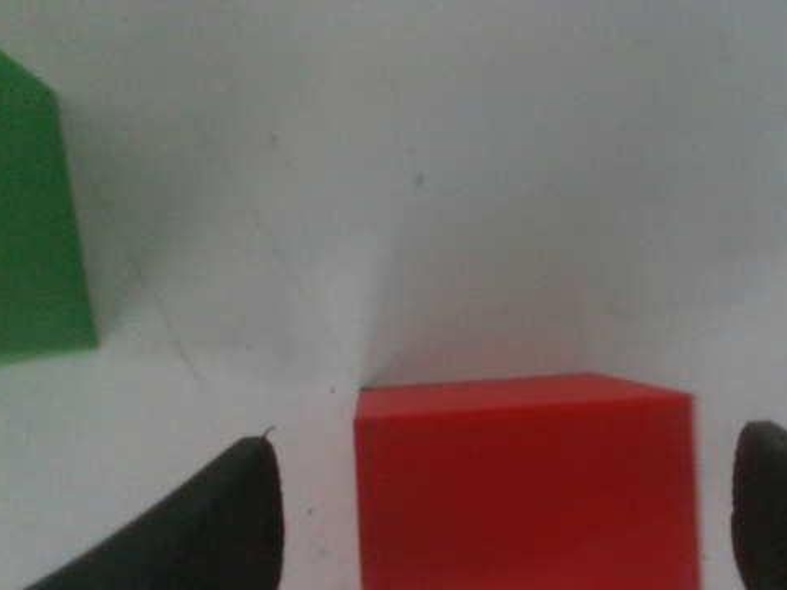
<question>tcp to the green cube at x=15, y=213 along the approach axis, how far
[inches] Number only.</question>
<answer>0.8</answer>
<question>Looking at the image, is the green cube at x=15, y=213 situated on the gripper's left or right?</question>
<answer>left</answer>
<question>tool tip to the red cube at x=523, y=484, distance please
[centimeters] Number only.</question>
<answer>1.2</answer>
